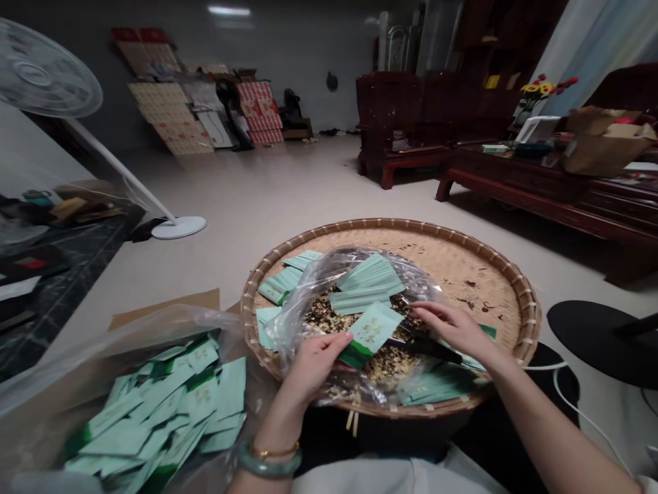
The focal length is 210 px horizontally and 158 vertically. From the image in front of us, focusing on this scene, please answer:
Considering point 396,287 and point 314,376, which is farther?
point 396,287

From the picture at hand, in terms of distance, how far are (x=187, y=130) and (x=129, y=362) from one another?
464.9cm

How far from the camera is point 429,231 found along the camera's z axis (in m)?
0.702

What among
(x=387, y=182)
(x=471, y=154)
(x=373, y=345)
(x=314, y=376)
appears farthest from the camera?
(x=387, y=182)

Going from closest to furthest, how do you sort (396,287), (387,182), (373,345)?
(373,345) → (396,287) → (387,182)

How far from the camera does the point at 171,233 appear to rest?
1738 mm

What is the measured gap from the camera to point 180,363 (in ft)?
1.922

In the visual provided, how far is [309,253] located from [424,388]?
1.756 feet

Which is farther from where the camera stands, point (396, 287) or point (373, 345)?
point (396, 287)

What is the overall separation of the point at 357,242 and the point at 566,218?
1.189m

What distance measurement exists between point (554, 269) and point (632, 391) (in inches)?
28.58

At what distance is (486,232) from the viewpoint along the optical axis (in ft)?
4.788

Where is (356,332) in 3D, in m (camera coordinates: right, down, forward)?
(0.043, 0.167, 0.312)

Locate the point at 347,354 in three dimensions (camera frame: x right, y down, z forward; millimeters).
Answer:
(30, 205, 309)

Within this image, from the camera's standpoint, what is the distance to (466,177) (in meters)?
1.409

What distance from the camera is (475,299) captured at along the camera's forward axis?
48.5cm

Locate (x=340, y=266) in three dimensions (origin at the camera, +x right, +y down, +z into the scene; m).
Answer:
(0.030, 0.057, 0.474)

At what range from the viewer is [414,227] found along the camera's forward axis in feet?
2.383

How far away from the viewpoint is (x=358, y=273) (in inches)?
17.38

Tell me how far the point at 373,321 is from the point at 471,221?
1.722 metres

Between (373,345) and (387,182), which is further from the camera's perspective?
(387,182)

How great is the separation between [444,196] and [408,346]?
1.749 m

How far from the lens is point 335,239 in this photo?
2.591 ft
